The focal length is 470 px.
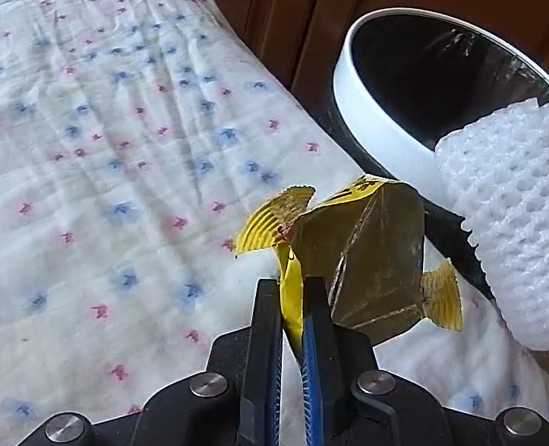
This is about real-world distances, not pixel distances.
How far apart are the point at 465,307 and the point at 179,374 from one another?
5.62 inches

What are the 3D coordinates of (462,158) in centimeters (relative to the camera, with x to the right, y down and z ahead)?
(6.3, -2.1, 15.2)

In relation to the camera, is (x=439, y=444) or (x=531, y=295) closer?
(x=439, y=444)

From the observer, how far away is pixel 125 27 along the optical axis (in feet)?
1.012

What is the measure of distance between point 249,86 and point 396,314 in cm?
20.2

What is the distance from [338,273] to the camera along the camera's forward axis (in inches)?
4.86

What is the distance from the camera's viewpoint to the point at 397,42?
364mm

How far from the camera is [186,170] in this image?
0.816ft

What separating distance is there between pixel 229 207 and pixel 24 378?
0.129 metres

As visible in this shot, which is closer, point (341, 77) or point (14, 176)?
point (14, 176)

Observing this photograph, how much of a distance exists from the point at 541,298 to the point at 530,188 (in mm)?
37

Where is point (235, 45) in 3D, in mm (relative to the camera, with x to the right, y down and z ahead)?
(-29, -127, 326)

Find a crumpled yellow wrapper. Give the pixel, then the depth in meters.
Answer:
(373, 252), 0.128 meters

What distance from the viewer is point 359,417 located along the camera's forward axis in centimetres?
8.0

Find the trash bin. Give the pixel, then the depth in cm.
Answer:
[373,116], 26.3 cm

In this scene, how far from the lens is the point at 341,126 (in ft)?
0.958

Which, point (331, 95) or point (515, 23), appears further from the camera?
point (515, 23)

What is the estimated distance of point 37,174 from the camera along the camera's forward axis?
0.228 m

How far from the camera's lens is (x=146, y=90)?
0.278 metres
